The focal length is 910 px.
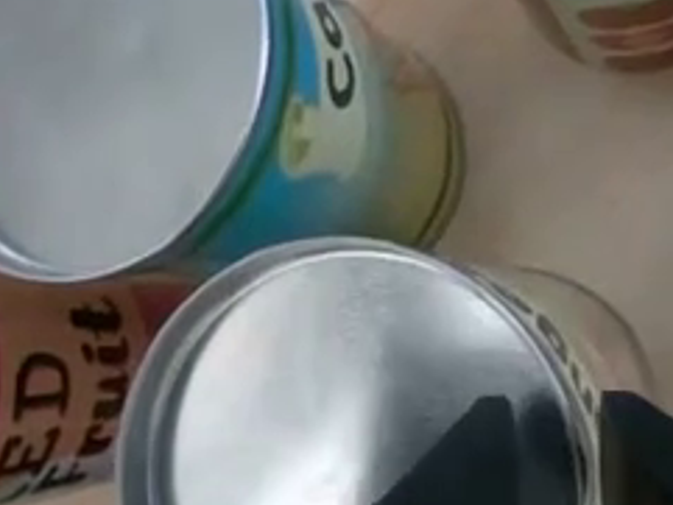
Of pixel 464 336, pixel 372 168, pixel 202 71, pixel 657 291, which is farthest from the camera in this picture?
pixel 657 291

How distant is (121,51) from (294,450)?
67 mm

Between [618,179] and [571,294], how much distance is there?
1.12 inches

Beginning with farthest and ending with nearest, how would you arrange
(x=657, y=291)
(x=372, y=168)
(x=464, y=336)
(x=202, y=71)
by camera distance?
(x=657, y=291) → (x=372, y=168) → (x=202, y=71) → (x=464, y=336)

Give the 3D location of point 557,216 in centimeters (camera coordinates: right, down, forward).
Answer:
(5.1, -0.8, 20.5)

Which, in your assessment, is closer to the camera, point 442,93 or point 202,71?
point 202,71

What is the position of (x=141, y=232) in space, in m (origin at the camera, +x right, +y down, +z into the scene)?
(-0.028, -0.003, 0.138)

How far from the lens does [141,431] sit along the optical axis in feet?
0.420

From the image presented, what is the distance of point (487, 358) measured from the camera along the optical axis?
111 mm

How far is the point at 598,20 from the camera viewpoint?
16.8cm

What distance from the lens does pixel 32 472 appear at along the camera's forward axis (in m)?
0.192

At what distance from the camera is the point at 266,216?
0.480 ft

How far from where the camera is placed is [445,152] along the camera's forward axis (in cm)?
20.8

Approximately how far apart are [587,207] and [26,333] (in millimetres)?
121

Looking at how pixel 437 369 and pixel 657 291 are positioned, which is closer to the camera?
pixel 437 369

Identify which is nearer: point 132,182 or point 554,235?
point 132,182

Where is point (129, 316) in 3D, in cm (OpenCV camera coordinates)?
(-4.7, 1.5, 21.8)

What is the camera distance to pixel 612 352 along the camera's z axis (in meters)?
0.195

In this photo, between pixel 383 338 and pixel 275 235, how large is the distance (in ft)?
0.131

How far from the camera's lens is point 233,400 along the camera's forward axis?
0.414 ft

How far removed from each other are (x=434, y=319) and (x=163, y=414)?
4.1 cm

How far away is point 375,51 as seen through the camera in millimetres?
170

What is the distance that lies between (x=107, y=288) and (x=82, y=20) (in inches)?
3.28
